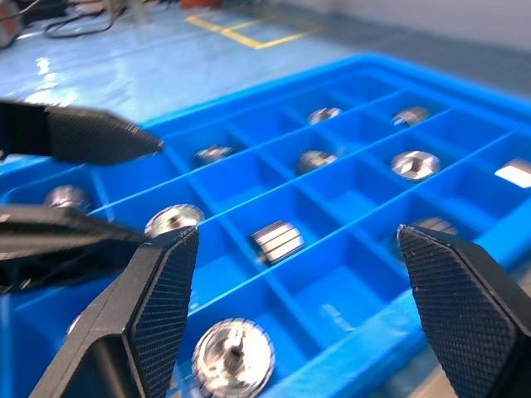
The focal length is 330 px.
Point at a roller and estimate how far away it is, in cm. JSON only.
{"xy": [234, 357], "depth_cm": 14.4}
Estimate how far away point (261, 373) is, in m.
0.14
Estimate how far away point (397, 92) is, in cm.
28.5
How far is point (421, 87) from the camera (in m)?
0.28
